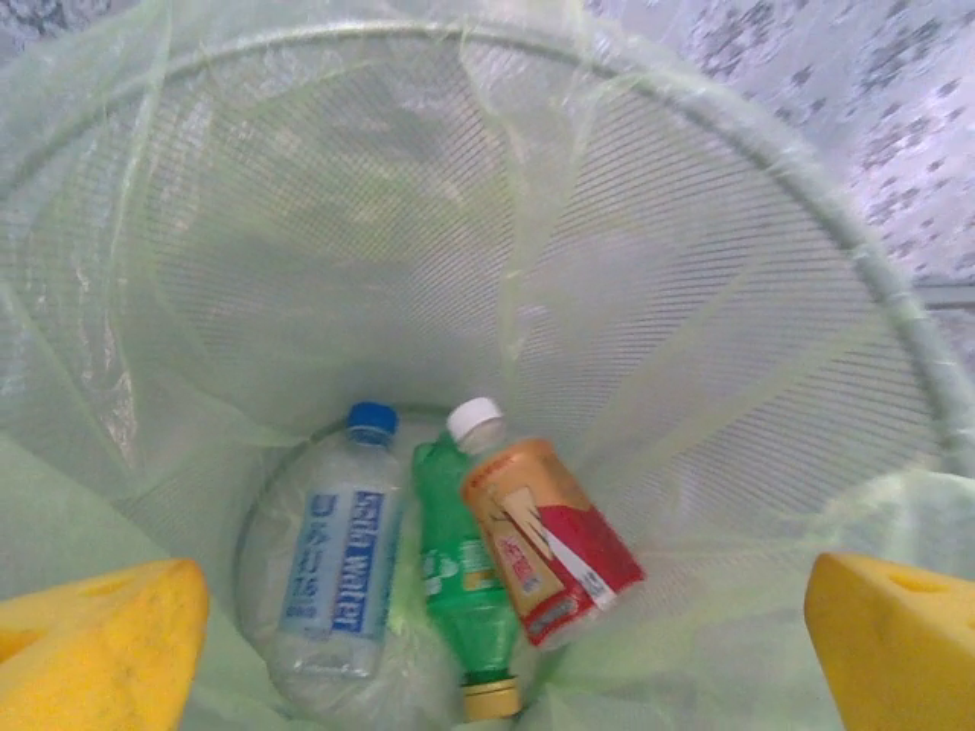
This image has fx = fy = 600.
Question: Would lining up on the blue cap @ <372, 416> mean heading right?
Answer: No

Question: What vertical jog, in the end effector's frame, puts the fingertips in line with the yellow cap @ <491, 701>? In centimetres, please.
Answer: Down: 20.2cm

Question: Left/right offset of the yellow cap @ <491, 701> with respect to the end effector? In centimetres, please.
Answer: Left: 0.5cm

Question: Tell me the distance between the camera and the yellow cap @ <491, 701>. In centimetres, please.
Answer: 29.1cm

